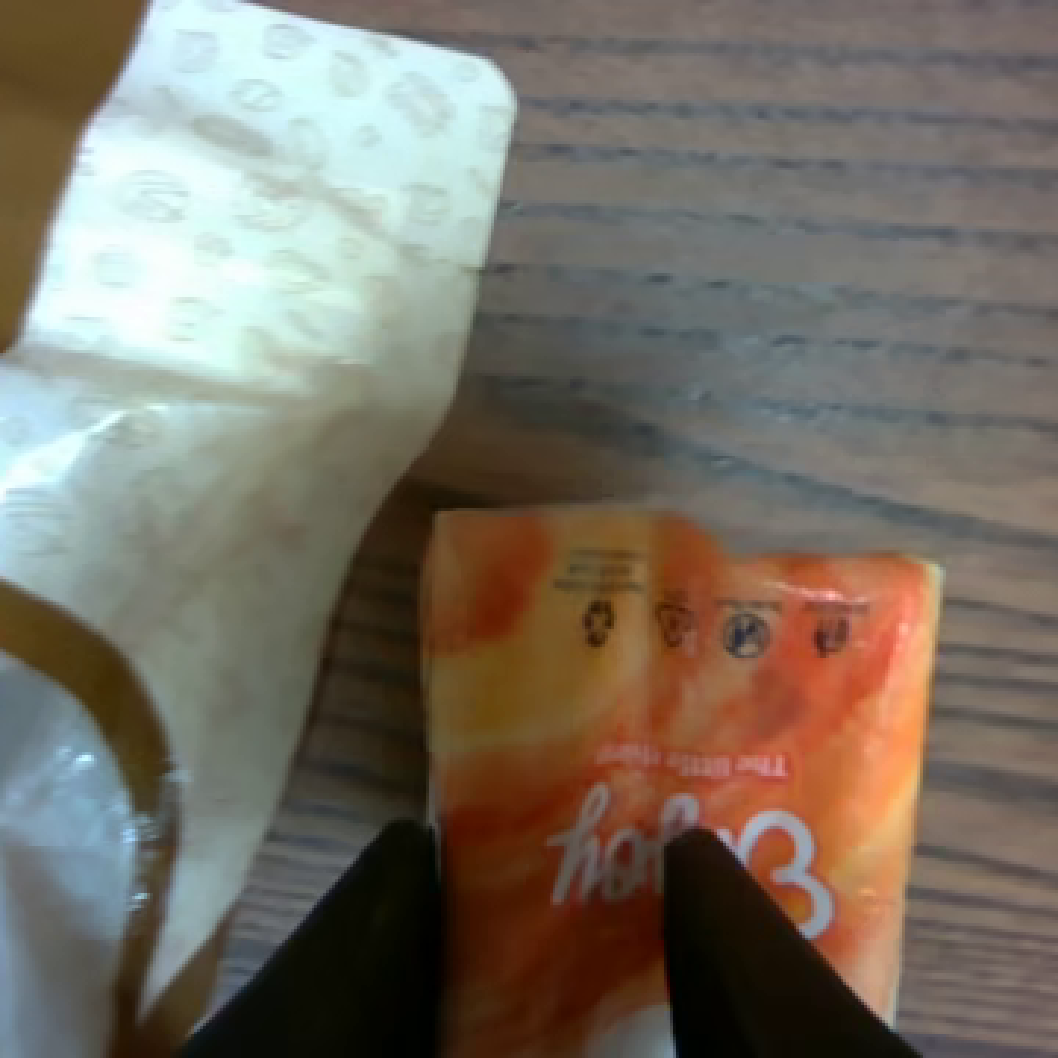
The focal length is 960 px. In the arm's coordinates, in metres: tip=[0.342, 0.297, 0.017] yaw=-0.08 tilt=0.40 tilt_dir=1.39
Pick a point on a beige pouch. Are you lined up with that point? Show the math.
Beige pouch: pixel (57, 239)
Where the gripper would land: (560, 874)
Error right in the image ≈ -0.052 m
Error up in the image ≈ 0.064 m
Image right, in the arm's axes = (cos(yaw), sin(yaw)) = (cos(-0.08), sin(-0.08)) = (0.997, -0.080)
Image up, in the arm's axes = (-sin(yaw), cos(yaw)) = (0.080, 0.997)
Move = error right × image right + error up × image up = -0.052 × (0.997, -0.080) + 0.064 × (0.080, 0.997) = (-0.047, 0.068) m
Target = tip + move = (0.342, 0.297) + (-0.047, 0.068) = (0.295, 0.365) m
Distance to move = √((-0.047)² + 0.068²) = 0.083 m
Lined up (within 0.02 m)? 0.083 ≥ 0.02, so no
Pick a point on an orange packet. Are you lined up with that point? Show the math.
Orange packet: pixel (677, 686)
Where the gripper would land: (560, 874)
Error right in the image ≈ 0.010 m
Error up in the image ≈ 0.020 m
Image right, in the arm's axes = (cos(yaw), sin(yaw)) = (cos(-0.08), sin(-0.08)) = (0.997, -0.080)
Image up, in the arm's axes = (-sin(yaw), cos(yaw)) = (0.080, 0.997)
Move = error right × image right + error up × image up = 0.010 × (0.997, -0.080) + 0.020 × (0.080, 0.997) = (0.012, 0.019) m
Target = tip + move = (0.342, 0.297) + (0.012, 0.019) = (0.354, 0.316) m
Distance to move = √(0.012² + 0.019²) = 0.022 m
Lined up (within 0.02 m)? 0.022 ≥ 0.02, so no
